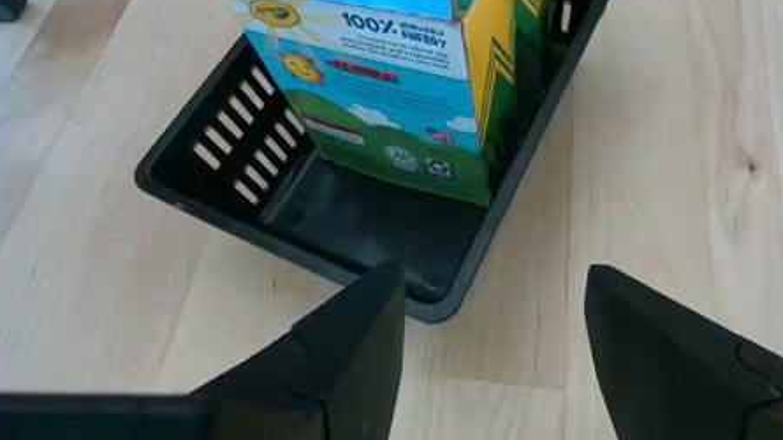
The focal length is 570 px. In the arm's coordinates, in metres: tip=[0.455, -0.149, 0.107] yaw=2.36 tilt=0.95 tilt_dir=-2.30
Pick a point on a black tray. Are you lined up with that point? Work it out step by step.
Black tray: at (248, 155)
Spot straight below the gripper: (492, 404)
Offset right in the picture: about -0.085 m
Offset up in the picture: about 0.084 m
Picture right, in the arm's axes = (cos(yaw), sin(yaw)) = (cos(2.36), sin(2.36)) = (-0.710, 0.704)
Picture up, in the arm's axes = (-sin(yaw), cos(yaw)) = (-0.704, -0.710)
Move = offset right * picture right + offset up * picture up = -0.085 * (-0.710, 0.704) + 0.084 * (-0.704, -0.710) = (0.001, -0.119) m
New position = tip + move = (0.455, -0.149) + (0.001, -0.119) = (0.456, -0.268) m
Length of the move = sqrt(0.001^2 + (-0.119)^2) = 0.119 m
Lined up (within 0.02 m)? 0.119 >= 0.02, so no
